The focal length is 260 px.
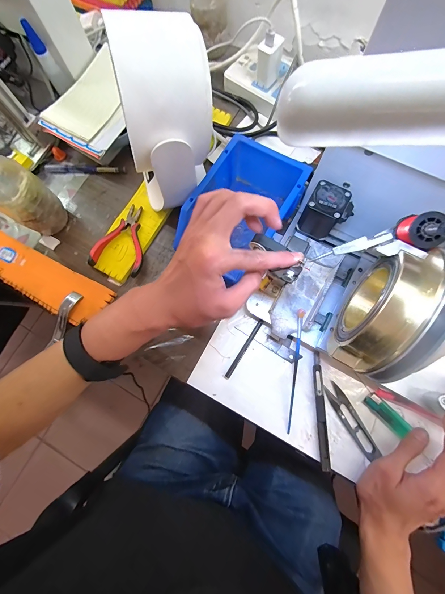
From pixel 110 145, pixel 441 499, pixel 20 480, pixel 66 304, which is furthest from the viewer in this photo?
pixel 20 480

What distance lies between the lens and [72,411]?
1058 millimetres

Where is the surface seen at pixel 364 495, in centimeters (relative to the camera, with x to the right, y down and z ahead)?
(16.5, 23.0, 30.0)

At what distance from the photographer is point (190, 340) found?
37.6 centimetres

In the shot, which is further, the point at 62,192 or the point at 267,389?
the point at 62,192

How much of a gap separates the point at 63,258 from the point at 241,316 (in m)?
0.307

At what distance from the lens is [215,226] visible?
211 mm

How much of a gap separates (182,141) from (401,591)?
526 millimetres

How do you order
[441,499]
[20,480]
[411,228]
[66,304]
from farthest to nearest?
[20,480]
[66,304]
[441,499]
[411,228]

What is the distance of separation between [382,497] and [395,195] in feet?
1.094

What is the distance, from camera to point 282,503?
0.399 meters

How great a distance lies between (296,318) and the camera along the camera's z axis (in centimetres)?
35.6

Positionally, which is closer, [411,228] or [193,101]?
[411,228]

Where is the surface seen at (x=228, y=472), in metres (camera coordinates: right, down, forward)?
(0.011, 0.310, 0.459)

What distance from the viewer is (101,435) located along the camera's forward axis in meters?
1.083

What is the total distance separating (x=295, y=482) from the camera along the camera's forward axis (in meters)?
0.417

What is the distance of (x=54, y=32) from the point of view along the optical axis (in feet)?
1.259

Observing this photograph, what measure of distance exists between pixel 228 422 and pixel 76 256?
0.394 m

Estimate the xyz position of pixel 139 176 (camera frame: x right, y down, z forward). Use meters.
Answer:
(-0.140, -0.204, 0.440)

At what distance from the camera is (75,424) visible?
1.066 meters

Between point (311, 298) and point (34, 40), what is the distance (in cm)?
54.8

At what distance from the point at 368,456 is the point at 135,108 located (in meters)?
0.485

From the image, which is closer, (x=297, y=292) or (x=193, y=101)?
(x=193, y=101)
